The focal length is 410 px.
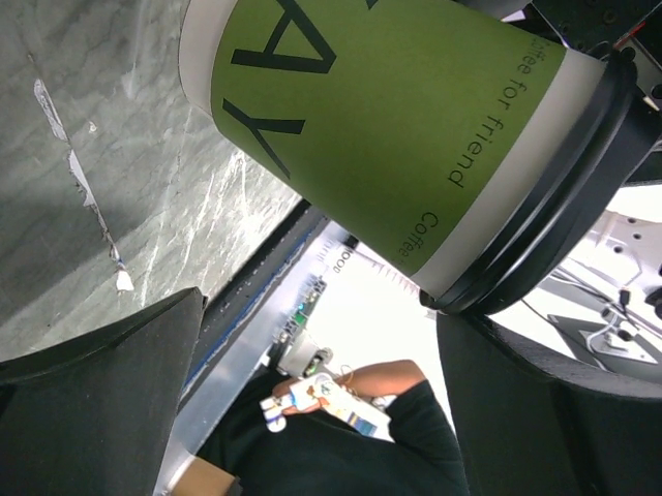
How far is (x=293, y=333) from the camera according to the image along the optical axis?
85.8 cm

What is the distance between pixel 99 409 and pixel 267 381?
3.381ft

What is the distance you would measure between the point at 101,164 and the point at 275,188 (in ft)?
0.532

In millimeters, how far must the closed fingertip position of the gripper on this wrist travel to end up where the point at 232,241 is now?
124

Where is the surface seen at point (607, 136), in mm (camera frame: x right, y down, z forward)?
(58, -24, 83)

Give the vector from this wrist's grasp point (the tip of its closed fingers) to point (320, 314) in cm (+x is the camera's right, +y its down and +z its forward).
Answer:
(-1.9, 15.0, 91.1)

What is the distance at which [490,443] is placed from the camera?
0.296 feet

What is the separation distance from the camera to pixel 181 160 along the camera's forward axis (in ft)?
0.503

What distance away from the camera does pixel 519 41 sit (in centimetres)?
9.3

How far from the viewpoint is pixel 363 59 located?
96 mm

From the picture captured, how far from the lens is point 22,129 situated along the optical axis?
0.089m

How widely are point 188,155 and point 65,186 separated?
0.174 feet

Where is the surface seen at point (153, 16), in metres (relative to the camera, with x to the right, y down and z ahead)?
(-0.045, -0.060, 0.103)

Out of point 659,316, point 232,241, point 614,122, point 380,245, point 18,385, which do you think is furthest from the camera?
point 659,316

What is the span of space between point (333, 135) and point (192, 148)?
7.7 centimetres

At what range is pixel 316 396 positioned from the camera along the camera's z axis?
40.29 inches

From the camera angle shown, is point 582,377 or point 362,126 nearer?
point 582,377

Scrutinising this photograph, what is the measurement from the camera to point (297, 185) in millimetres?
118

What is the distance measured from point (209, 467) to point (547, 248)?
2.396 ft

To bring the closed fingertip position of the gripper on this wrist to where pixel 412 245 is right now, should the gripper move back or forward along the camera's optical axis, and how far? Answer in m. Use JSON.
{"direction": "back", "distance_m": 0.047}

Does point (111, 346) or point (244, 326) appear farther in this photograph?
point (244, 326)

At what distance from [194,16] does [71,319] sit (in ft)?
0.378

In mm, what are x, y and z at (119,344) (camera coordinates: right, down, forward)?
(-48, 21, 92)

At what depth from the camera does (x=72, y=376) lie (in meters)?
0.075

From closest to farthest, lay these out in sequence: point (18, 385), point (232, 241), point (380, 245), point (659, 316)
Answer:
point (18, 385) < point (380, 245) < point (232, 241) < point (659, 316)

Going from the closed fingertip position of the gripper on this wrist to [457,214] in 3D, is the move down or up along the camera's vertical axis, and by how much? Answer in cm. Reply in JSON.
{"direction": "up", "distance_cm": 2.6}

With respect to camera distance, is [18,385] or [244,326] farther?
[244,326]
